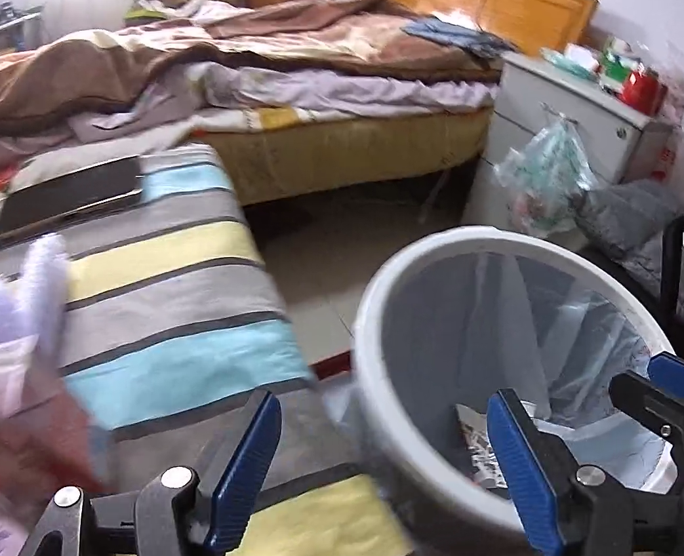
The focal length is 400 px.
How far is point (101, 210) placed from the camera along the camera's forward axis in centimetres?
29.8

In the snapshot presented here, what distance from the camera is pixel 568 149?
0.73 m

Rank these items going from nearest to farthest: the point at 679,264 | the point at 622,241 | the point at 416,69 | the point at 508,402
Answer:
the point at 508,402, the point at 679,264, the point at 622,241, the point at 416,69

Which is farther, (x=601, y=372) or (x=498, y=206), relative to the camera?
(x=498, y=206)

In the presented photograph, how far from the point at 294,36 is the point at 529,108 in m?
0.91

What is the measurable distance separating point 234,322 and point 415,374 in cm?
15.1

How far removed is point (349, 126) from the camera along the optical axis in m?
0.82

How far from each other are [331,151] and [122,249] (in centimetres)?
63.3

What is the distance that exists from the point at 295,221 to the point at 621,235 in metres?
0.87

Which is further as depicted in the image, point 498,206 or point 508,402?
point 498,206

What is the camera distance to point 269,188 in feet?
2.67

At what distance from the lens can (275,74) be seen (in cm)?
82.0

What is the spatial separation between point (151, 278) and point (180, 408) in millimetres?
100

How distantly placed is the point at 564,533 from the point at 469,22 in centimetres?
166.6

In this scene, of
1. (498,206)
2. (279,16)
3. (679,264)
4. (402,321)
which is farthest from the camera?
(279,16)

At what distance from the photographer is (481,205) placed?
41.32 inches

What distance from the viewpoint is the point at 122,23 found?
1.93 m

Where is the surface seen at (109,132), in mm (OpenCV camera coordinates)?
(-450, -276, 644)

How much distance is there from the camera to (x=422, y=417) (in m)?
0.31

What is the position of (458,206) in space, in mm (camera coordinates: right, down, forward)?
(357, -222, 1198)

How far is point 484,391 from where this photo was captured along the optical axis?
0.36m

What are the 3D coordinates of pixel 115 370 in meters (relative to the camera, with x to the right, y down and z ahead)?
(-0.125, 0.049, 0.191)

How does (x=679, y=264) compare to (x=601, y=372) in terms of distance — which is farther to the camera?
(x=679, y=264)
